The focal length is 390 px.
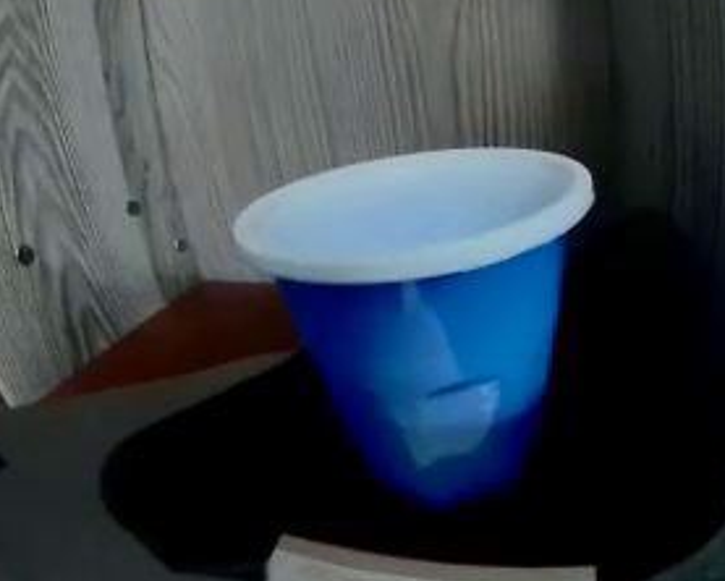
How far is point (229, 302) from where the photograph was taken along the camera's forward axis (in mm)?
234

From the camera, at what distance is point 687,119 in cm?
6.7

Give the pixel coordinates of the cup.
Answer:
(420, 317)

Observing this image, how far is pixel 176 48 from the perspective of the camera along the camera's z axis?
191mm

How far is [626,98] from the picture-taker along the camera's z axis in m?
0.109

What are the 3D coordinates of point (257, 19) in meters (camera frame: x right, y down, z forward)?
(-0.058, -0.129, 0.167)

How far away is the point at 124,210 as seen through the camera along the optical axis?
0.690ft

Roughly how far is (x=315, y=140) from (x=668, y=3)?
0.163 meters

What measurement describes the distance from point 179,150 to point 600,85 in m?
0.229

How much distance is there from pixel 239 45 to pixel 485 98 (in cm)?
12.9

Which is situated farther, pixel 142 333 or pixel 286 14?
pixel 142 333

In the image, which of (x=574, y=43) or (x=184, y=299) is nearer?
(x=574, y=43)

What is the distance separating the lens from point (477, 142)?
16.1 centimetres

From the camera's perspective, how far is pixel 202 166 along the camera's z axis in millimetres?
222

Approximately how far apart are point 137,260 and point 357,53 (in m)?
0.167

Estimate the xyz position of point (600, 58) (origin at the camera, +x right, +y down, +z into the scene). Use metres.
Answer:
(0.095, -0.092, 0.121)

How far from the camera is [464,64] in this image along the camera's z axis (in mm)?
145

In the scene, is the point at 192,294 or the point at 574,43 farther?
the point at 192,294
